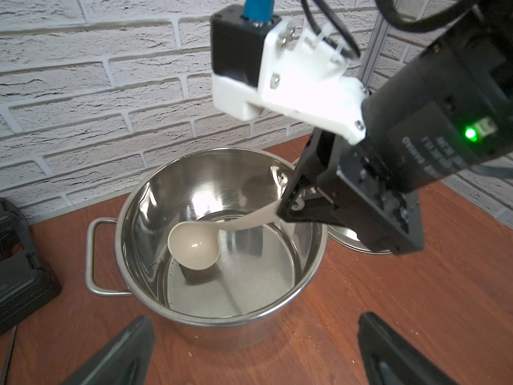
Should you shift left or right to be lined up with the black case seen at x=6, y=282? left
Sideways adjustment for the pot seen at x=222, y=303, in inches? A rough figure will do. left by 2
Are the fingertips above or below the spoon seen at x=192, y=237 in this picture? below
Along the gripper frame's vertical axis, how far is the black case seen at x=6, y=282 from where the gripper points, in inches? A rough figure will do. down by 6
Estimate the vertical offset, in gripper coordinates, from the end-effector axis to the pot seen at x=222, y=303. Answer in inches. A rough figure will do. down by 9
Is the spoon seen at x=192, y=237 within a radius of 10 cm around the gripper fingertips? no
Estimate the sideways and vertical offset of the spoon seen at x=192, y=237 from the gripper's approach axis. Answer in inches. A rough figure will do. left by 4, down by 5
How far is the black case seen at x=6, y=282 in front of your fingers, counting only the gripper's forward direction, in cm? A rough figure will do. 16
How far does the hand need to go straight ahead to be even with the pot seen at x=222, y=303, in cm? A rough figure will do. 18
